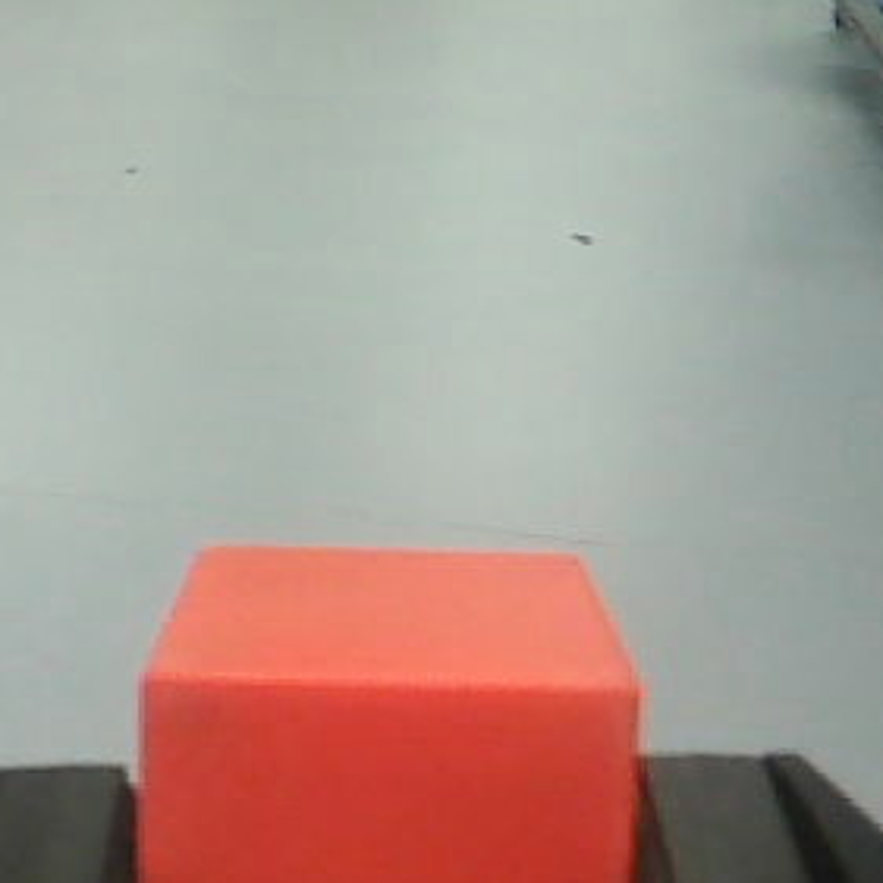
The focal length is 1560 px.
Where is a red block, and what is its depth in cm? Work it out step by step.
Position in the image: (388, 740)
Opposite edges: (142, 831), (632, 844)
Apparent size = √((632 - 142)² + (844 - 831)²) = 490 px
Physical size ≈ 3.5 cm
Depth = focal length × physical size / apparent size = 1560 × 3.5 / 490 = 11.1 cm
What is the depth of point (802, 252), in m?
2.284
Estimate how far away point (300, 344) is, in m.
2.037
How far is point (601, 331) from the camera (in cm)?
208.3
